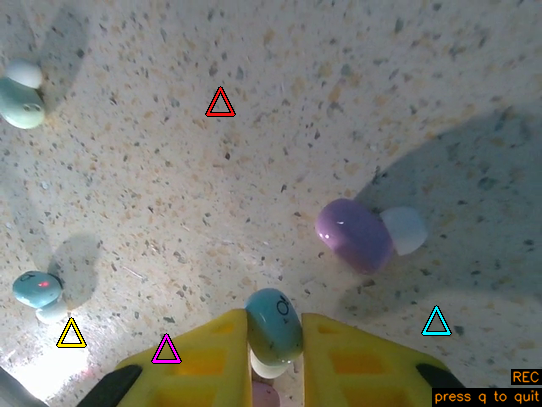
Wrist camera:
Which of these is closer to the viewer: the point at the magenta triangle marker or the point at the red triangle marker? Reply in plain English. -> Between the point at the red triangle marker and the point at the magenta triangle marker, the nearer to the camera turns out to be the point at the magenta triangle marker.
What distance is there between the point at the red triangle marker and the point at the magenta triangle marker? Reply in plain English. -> From the point at the red triangle marker to the point at the magenta triangle marker it is 7cm.
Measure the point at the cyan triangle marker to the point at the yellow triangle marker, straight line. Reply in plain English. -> Straight-line distance, the point at the cyan triangle marker to the point at the yellow triangle marker: 17cm.
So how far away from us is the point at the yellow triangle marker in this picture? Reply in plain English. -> The point at the yellow triangle marker is at a depth of 16cm.
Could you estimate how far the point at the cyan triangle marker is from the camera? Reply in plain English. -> The camera is separated from the point at the cyan triangle marker by 9cm.
